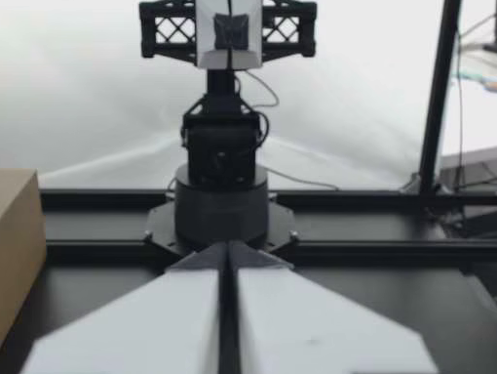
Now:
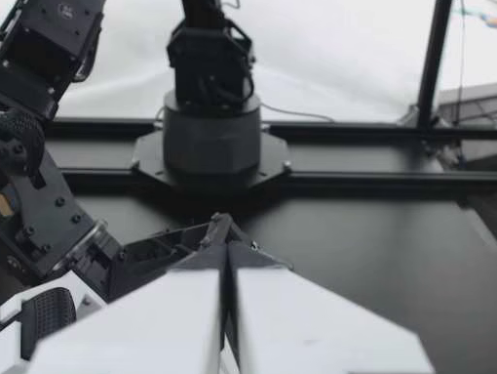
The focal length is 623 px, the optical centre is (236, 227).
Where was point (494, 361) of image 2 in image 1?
out of view
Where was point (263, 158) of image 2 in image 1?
[271, 228]
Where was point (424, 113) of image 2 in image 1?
[426, 181]
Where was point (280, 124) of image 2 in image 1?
[286, 193]
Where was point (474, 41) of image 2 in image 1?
[473, 106]
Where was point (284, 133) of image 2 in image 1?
[290, 202]
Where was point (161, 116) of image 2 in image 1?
[172, 187]
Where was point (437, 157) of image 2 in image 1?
[440, 224]
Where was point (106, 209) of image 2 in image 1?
[120, 280]
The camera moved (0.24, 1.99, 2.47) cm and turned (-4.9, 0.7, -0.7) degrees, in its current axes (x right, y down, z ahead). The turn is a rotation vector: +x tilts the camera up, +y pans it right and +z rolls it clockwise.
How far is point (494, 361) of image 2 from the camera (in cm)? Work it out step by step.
In image 1: out of view, so can't triangulate
Estimated depth: about 52.6 cm
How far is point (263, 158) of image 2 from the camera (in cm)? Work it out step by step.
In image 1: (271, 228)
Lens distortion: small
Corrected for the turn = (271, 228) rotated by (4.9, -0.7, 0.7) degrees = (264, 175)
Disparity in y = 175 - 158 = 17 px
Pixels from centre = 175 - 227 = -52 px
Depth = (focal length * move down - pixels from centre * move ahead) / disparity = (623 * 1.99 - (-52) * 2.47) / 17 = (1239.77 - (-128.44)) / 17 = 1368.21 / 17 = 80.5 cm
